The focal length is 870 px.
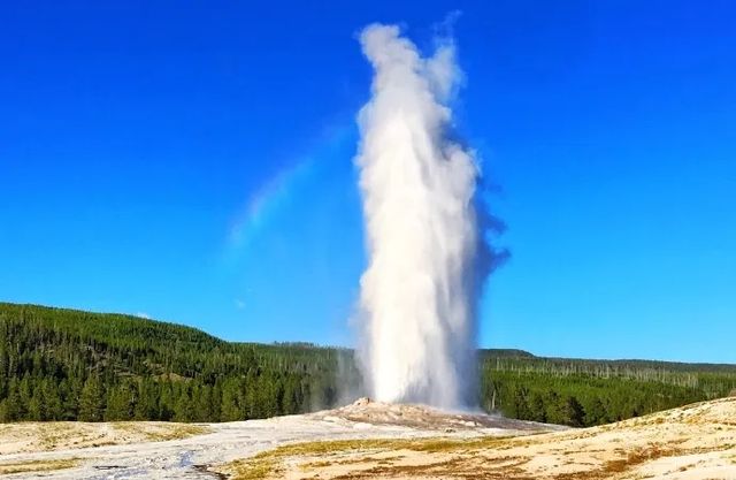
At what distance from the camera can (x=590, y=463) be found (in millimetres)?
47875

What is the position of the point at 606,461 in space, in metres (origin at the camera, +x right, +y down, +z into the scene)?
(13.35, 12.36, 48.53)

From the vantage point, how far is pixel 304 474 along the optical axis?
50.8 meters

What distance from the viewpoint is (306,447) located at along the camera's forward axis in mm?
72562

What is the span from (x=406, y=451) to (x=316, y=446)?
45.4 feet

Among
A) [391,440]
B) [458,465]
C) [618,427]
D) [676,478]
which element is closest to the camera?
[676,478]

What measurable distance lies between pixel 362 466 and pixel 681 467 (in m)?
19.7

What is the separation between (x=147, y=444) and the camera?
7856cm

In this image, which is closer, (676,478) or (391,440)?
(676,478)

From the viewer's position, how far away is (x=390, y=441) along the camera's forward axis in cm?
7469

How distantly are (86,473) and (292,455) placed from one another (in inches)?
641

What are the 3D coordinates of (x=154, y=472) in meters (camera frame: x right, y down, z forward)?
(-13.93, 15.17, 56.62)

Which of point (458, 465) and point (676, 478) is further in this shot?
point (458, 465)

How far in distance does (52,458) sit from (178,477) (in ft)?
69.0

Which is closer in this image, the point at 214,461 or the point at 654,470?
the point at 654,470

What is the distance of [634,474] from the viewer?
41750 millimetres

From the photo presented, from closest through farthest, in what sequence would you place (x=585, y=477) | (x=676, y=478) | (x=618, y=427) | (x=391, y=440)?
(x=676, y=478), (x=585, y=477), (x=618, y=427), (x=391, y=440)

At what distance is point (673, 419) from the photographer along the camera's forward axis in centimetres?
6412

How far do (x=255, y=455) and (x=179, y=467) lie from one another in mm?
9753

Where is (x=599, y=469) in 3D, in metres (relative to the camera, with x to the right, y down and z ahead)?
(12.22, 12.07, 45.75)

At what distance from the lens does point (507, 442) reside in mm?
63812

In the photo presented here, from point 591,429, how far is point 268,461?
80.0 ft

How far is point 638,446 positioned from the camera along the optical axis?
52.7 metres
